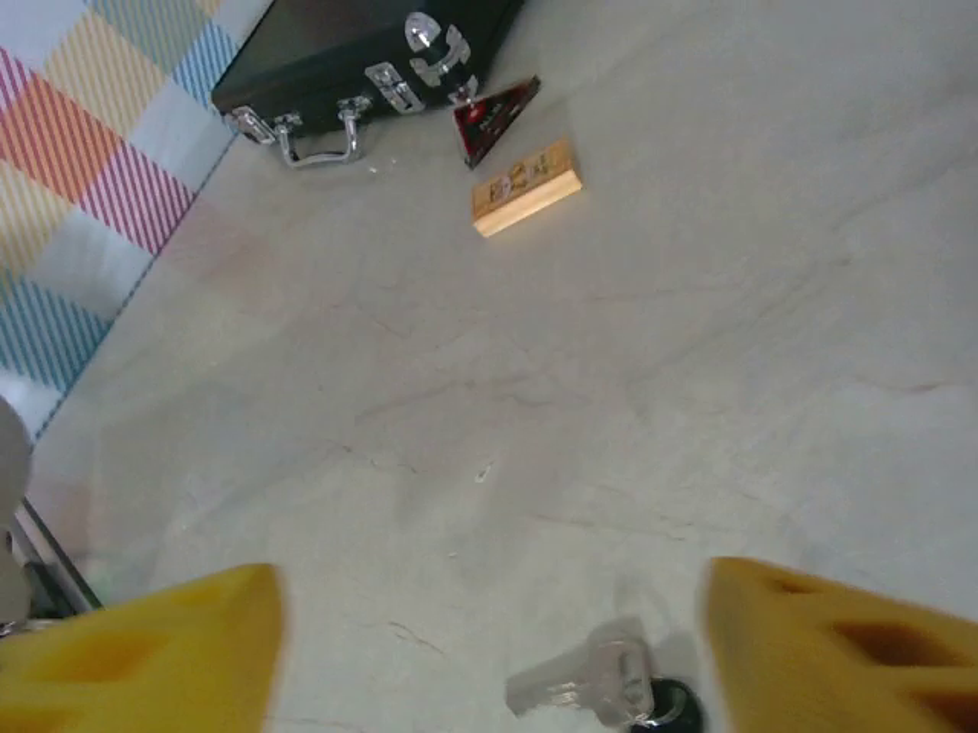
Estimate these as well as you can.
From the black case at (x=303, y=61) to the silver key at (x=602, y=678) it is 44.0 centimeters.
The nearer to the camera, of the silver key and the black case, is the silver key.
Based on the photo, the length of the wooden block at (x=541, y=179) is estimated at 5.8 centimeters.
